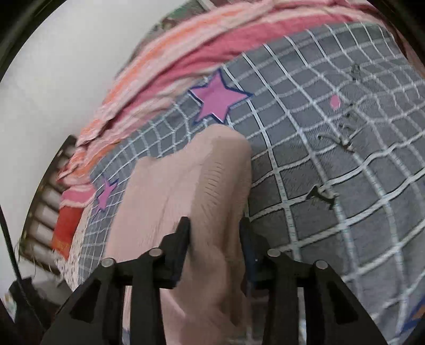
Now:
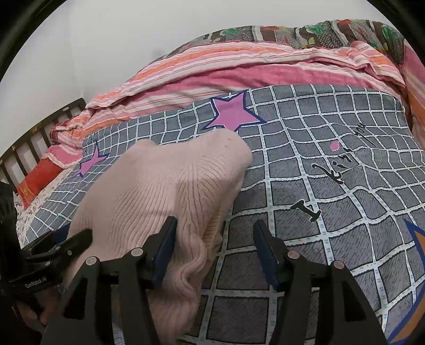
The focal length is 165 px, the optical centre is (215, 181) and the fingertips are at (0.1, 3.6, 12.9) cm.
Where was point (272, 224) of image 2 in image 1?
[291, 222]
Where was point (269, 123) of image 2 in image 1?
[258, 94]
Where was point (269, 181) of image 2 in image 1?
[277, 171]
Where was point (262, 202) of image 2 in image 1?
[276, 198]
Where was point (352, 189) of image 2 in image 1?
[366, 161]
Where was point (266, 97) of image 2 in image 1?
[243, 67]
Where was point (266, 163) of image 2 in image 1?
[269, 148]
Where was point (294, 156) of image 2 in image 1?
[296, 132]
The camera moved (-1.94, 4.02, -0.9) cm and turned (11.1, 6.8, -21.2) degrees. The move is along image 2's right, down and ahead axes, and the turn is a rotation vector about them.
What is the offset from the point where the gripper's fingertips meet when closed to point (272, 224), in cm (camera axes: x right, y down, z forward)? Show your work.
Match in image 1: (291, 222)
Lens distortion: large, but it mostly cancels out here
Without the rotation = (291, 222) rotated by (-11.1, -6.8, 21.2) degrees = (248, 278)
Disparity in y = 278 - 224 = 54 px
Pixels from centre = 278 - 181 = 97 px
Depth = (focal length · move down - pixels from centre · move ahead) / disparity = (165 · 4.02 - 97 · (-0.9)) / 54 = (663.3 - (-87.3)) / 54 = 750.6 / 54 = 13.9 cm
Right of the camera ≈ 5.2 cm
Down from the camera ≈ 4.0 cm
Offset = (right, down, depth) - fingertips = (5.2, 4.0, 13.9) - (0.1, 3.6, 12.9) = (5.1, 0.4, 1.0) cm
Between the fingers? no
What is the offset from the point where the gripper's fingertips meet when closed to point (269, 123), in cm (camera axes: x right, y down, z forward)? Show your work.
Match in image 1: (258, 94)
Lens distortion: too large to triangulate
Depth by eye ≈ 27.5 cm
Right of the camera ≈ 9.9 cm
Down from the camera ≈ -10.6 cm
Offset = (right, down, depth) - fingertips = (9.9, -10.6, 27.5) - (0.1, 3.6, 12.9) = (9.8, -14.2, 14.6) cm
Between the fingers? no
